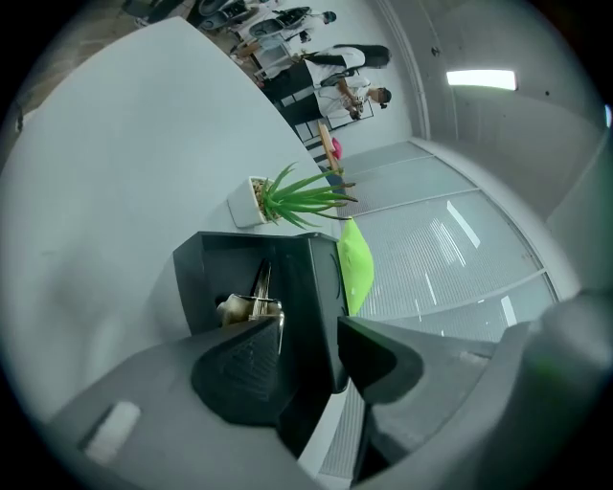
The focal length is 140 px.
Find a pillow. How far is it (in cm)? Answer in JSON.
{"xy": [354, 253], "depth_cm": 44.8}
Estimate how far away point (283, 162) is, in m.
0.312
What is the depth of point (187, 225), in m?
0.103
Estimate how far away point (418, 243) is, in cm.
95.6
